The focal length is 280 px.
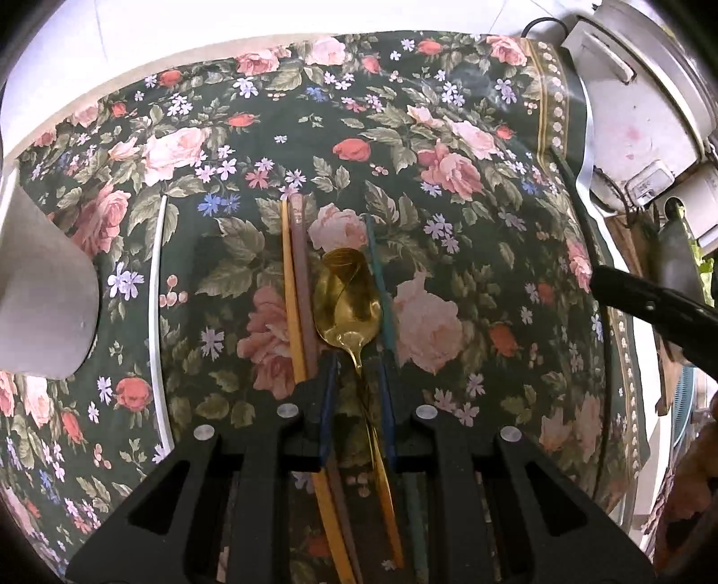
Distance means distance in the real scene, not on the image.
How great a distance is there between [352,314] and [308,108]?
0.560ft

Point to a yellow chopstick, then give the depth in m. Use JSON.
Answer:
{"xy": [289, 287], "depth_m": 0.135}

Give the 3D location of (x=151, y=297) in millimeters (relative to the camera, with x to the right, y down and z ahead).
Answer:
(-110, 4, 115)

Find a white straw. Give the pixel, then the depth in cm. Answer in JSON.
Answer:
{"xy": [155, 287], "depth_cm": 11.7}

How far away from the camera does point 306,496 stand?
0.339 ft

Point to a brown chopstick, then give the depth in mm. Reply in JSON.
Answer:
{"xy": [301, 269], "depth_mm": 140}

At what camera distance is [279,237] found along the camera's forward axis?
0.144m

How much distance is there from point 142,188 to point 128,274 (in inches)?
2.51

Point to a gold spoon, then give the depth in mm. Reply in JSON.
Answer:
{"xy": [348, 301], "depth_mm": 133}

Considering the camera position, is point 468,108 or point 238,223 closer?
point 238,223

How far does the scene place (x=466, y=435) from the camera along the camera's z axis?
2.73 inches

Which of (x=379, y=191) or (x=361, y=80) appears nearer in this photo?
(x=379, y=191)

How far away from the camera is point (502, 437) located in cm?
6.5

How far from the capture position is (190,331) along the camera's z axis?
11.7 centimetres

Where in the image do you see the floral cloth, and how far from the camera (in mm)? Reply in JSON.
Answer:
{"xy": [448, 134], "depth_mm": 213}

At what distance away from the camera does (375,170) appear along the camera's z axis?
0.567ft

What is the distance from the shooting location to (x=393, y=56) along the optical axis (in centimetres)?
20.3

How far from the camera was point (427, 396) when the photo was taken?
0.132m

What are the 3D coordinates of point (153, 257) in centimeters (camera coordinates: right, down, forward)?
(-11.5, -1.8, 12.1)

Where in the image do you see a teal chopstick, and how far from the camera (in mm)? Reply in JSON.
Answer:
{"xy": [379, 278], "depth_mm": 146}

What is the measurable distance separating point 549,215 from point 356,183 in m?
0.186

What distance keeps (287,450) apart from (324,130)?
19.8 centimetres
